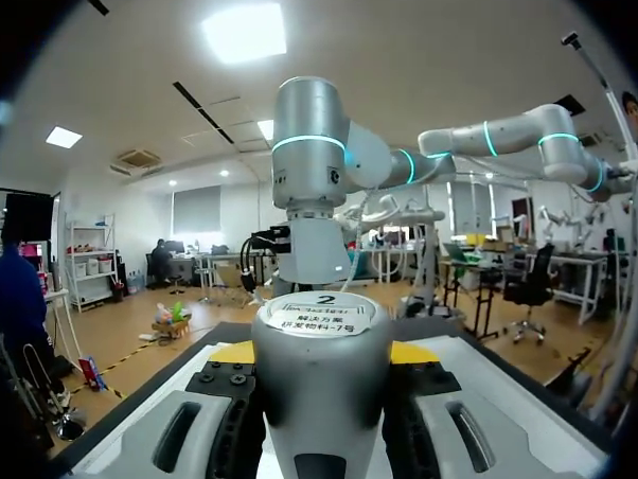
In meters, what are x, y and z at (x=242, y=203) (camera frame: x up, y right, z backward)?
(0.814, -1.752, -4.873)

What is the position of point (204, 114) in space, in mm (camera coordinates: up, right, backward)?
(1572, -1456, -2237)

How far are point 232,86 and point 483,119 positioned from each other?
10.568 feet

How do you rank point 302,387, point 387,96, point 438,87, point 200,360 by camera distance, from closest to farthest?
1. point 302,387
2. point 200,360
3. point 438,87
4. point 387,96

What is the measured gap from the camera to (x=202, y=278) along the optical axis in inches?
174.72

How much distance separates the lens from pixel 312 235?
0.257 meters

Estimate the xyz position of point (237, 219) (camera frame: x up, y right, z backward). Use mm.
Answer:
(450, -1837, -4848)

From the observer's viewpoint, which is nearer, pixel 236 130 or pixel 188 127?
pixel 188 127

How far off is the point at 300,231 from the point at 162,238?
5746 millimetres

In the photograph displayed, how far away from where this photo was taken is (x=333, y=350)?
0.060 meters

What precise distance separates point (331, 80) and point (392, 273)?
3.624m

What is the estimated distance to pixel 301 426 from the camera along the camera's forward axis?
6.0 centimetres

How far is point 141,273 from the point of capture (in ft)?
12.756

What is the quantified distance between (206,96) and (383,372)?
2.772 meters

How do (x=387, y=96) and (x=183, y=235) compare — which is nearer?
(x=387, y=96)

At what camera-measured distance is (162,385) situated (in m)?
0.257

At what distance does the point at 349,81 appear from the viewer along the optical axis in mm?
1917

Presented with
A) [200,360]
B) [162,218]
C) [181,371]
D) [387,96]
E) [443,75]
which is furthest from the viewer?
[162,218]

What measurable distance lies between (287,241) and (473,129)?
56.4 cm

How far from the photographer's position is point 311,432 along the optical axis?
0.058m

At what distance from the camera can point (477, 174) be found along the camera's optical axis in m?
3.745

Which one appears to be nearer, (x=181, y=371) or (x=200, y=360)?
(x=181, y=371)
